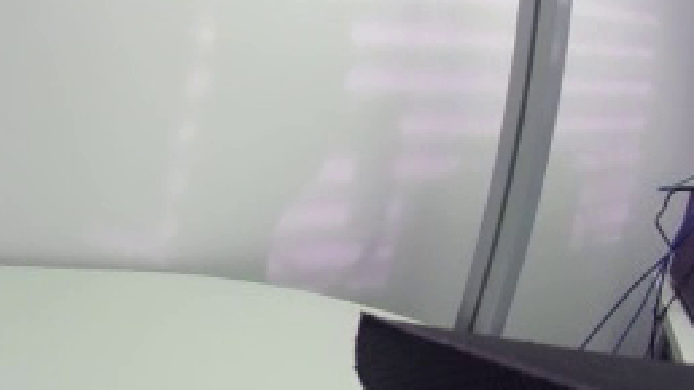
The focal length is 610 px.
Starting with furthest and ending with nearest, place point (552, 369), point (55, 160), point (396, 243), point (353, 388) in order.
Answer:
point (396, 243) > point (55, 160) > point (353, 388) > point (552, 369)

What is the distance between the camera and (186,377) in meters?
0.58

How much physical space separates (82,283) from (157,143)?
0.21 m

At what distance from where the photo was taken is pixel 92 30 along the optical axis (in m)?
0.71

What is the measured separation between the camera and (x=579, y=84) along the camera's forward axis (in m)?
1.11

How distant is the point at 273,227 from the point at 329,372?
1.008 ft

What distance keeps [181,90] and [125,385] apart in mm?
410

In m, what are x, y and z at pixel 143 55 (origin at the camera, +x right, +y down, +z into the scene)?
(-0.260, -0.184, 0.752)

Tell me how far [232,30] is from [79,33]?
0.21 m

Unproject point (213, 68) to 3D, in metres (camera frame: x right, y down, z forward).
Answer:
(-0.176, -0.171, 0.798)

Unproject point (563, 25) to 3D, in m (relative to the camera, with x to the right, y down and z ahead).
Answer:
(0.276, -0.199, 0.705)

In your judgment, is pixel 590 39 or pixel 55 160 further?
pixel 590 39

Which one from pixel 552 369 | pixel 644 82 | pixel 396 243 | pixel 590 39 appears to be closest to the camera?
pixel 552 369

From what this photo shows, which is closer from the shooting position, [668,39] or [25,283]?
[25,283]

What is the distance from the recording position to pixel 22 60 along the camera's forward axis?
683 millimetres

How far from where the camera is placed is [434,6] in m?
0.92

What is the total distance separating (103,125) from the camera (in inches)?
29.66

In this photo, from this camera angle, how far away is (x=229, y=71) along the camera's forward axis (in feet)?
2.65

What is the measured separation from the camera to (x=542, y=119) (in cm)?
73.3

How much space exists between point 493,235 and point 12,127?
0.64m

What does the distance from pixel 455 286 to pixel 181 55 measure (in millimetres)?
632

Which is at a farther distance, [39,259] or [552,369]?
[39,259]

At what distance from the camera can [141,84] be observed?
76.1 centimetres
